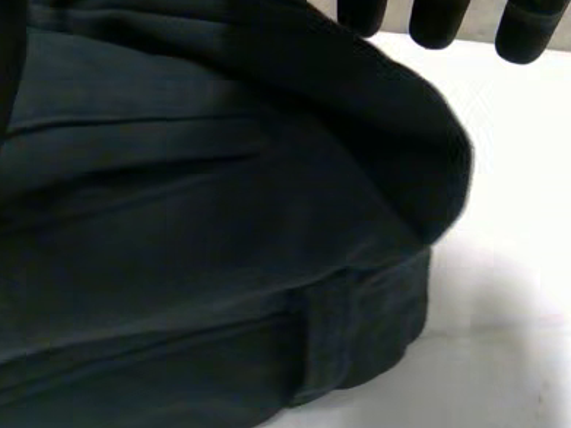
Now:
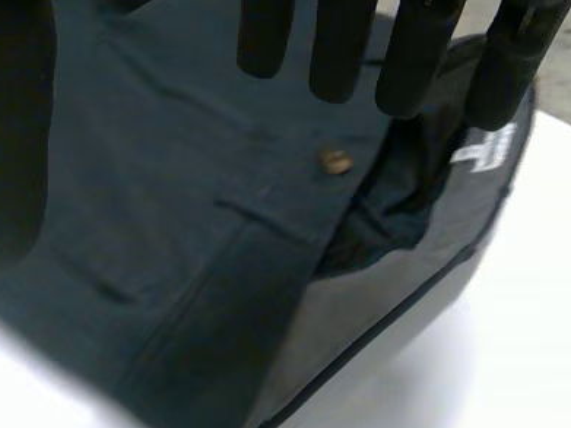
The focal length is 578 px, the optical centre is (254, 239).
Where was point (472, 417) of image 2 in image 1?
out of view
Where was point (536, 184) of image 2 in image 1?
out of view
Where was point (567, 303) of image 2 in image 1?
out of view
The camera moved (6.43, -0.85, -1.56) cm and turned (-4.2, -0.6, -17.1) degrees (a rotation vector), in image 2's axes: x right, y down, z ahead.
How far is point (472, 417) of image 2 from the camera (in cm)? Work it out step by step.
Match in image 1: out of view, so can't triangulate
Estimated depth ~ 22.4 cm
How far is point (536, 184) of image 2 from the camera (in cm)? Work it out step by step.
Match in image 1: out of view, so can't triangulate
Estimated depth ~ 42.7 cm
